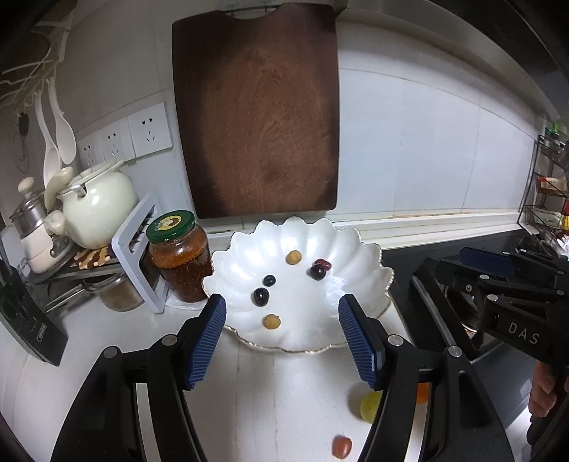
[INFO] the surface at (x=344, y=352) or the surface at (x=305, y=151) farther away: The surface at (x=305, y=151).
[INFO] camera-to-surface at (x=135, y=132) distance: 0.307m.
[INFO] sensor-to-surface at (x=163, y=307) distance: 0.337m.
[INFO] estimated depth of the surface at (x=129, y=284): 0.315m.
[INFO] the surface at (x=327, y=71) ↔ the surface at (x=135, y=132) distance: 0.357m.
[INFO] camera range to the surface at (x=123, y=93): 0.259m.
